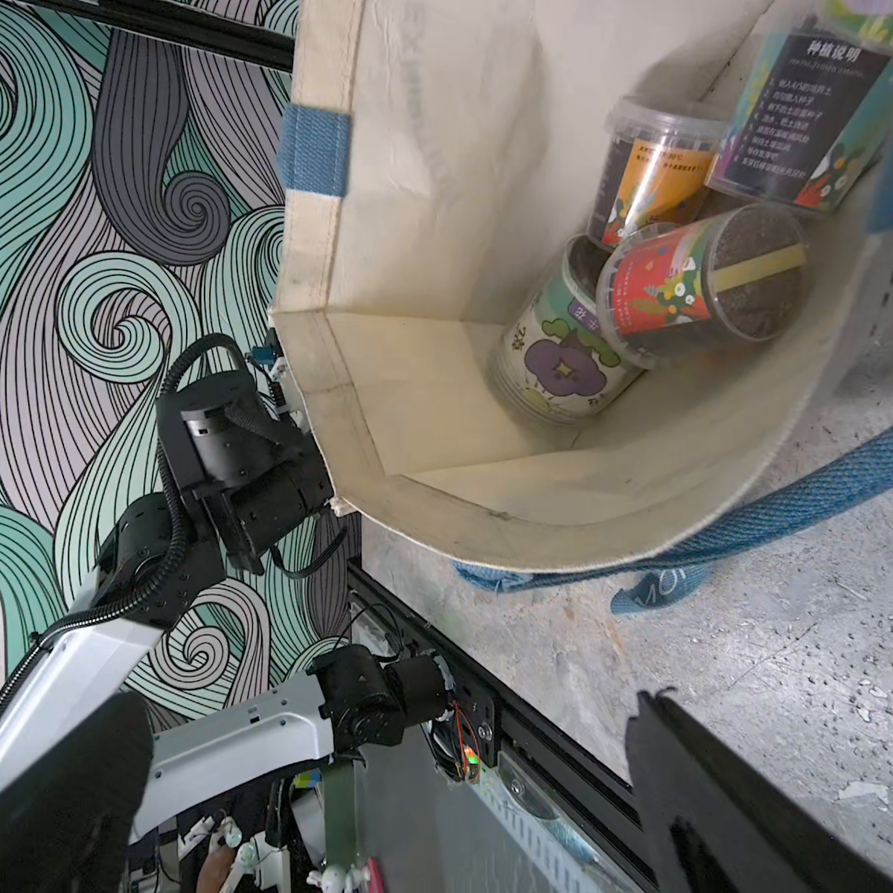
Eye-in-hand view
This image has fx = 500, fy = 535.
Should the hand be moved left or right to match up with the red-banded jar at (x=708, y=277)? right
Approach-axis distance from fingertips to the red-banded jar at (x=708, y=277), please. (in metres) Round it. around 0.17 metres
